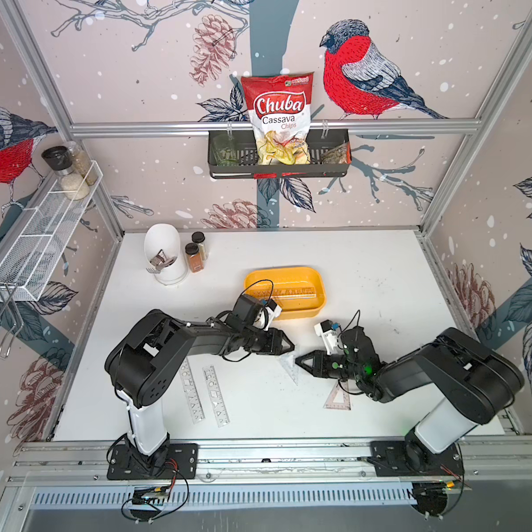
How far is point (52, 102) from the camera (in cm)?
86.6
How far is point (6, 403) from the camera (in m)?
0.734
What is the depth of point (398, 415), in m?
0.815
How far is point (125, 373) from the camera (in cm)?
49.1
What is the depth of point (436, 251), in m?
1.216
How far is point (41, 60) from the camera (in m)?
0.802
